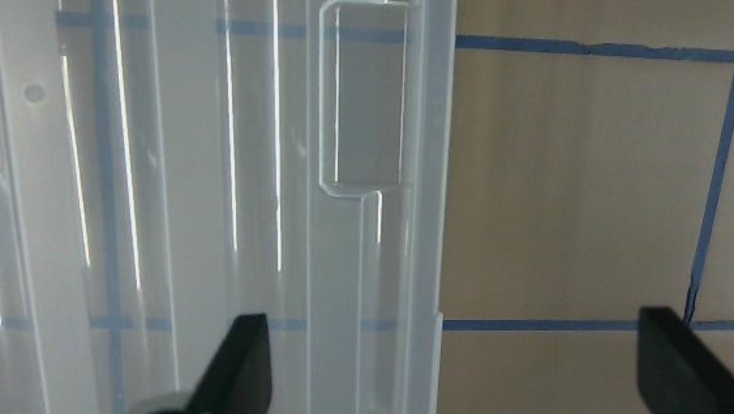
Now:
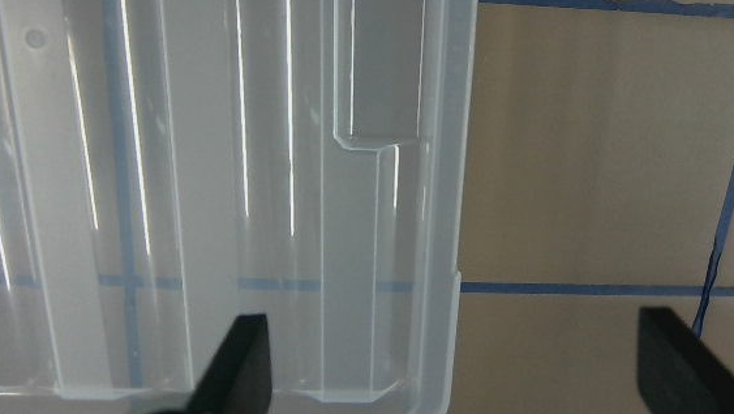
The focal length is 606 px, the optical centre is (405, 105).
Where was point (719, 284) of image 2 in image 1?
[697, 318]
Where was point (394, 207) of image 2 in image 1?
[377, 250]
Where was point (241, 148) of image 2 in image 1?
[230, 190]
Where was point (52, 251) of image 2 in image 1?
[43, 294]
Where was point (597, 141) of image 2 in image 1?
[575, 180]
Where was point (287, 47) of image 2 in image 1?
[275, 93]
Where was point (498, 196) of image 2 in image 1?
[481, 234]
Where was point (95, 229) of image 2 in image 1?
[88, 270]
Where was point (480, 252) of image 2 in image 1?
[464, 290]
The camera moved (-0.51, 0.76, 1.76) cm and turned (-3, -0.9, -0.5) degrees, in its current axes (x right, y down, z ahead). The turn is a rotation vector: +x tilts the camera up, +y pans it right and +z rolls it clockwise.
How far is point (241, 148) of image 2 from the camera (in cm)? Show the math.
In image 1: (230, 190)
Lens distortion: small
Without the rotation = (230, 190) rotated by (3, 0.9, 0.5) degrees = (241, 156)
Parallax in y = 156 − 148 = 8 px, too small to triangulate
Depth by eye ≈ 44.7 cm
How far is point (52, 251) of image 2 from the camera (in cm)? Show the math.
In image 1: (43, 294)
Lens distortion: small
Without the rotation = (43, 294) rotated by (3, 0.9, 0.5) degrees = (59, 255)
Parallax in x = 59 − 52 = 7 px, too small to triangulate
Depth by eye ≈ 46.1 cm
